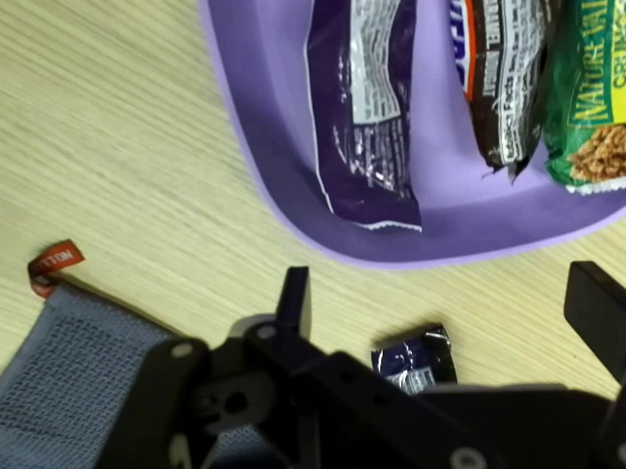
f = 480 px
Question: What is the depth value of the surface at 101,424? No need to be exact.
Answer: It's 12 in away.

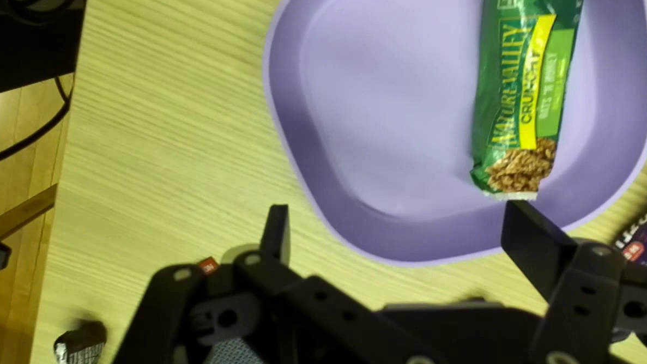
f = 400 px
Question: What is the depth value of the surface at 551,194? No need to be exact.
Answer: It's 10 in away.

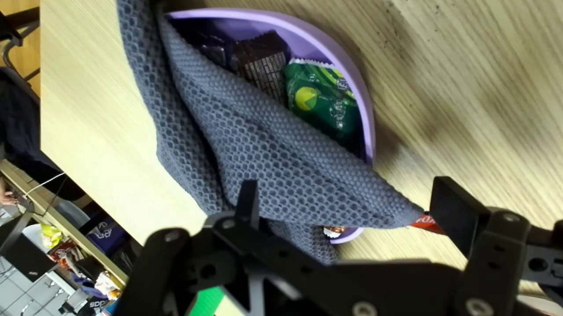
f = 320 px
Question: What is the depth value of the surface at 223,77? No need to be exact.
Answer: It's 7 in away.

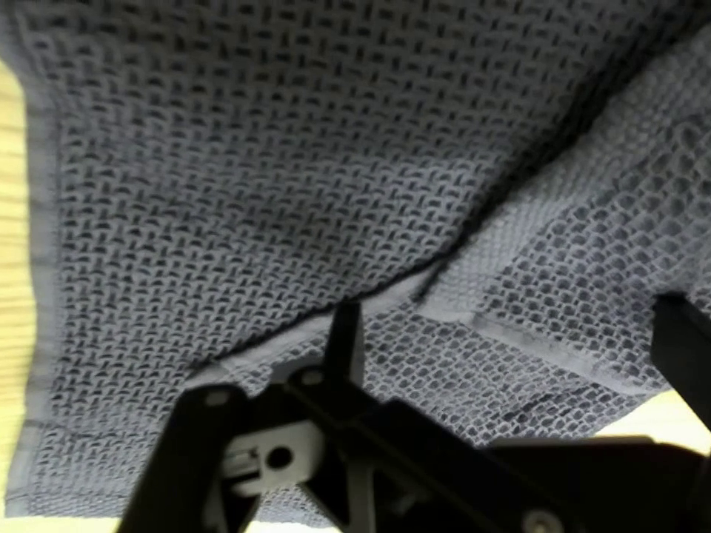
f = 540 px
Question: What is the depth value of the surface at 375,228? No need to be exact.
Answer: It's 6 in away.

